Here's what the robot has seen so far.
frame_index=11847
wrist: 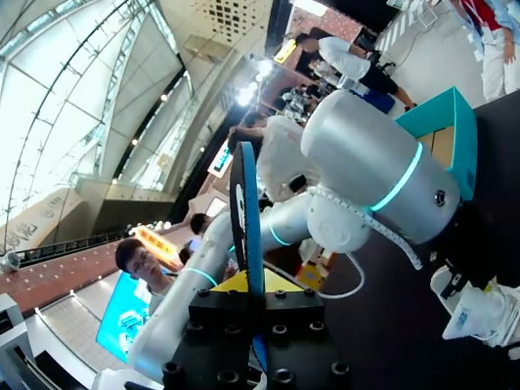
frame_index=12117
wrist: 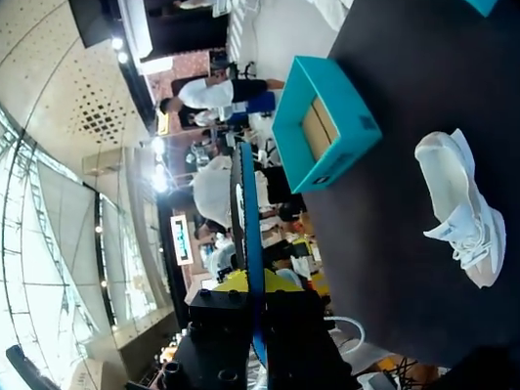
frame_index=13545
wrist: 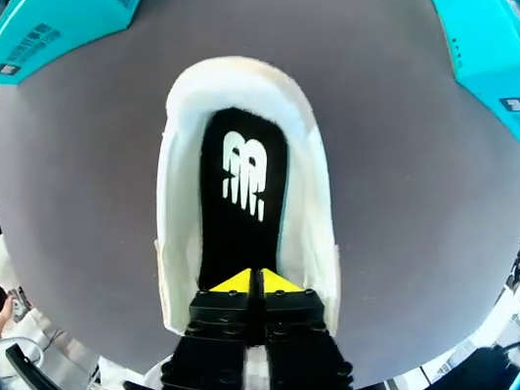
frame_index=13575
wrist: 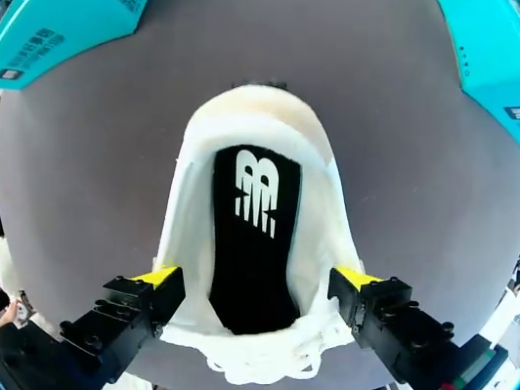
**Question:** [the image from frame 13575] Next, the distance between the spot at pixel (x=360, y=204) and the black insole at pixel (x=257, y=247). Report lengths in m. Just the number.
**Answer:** 0.11

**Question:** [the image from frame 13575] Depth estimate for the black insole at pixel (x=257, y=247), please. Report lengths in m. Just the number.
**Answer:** 0.14

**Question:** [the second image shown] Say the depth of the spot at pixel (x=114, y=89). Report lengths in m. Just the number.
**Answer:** 4.59

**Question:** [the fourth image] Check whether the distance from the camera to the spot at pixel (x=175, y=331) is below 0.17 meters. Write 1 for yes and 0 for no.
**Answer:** 1

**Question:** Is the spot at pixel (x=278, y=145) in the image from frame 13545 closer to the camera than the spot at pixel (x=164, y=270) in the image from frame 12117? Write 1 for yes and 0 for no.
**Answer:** 1

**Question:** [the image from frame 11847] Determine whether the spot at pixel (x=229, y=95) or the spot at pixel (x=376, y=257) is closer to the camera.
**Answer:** spot at pixel (x=376, y=257)

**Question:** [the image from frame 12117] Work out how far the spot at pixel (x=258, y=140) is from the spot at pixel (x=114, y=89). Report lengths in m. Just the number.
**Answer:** 4.95

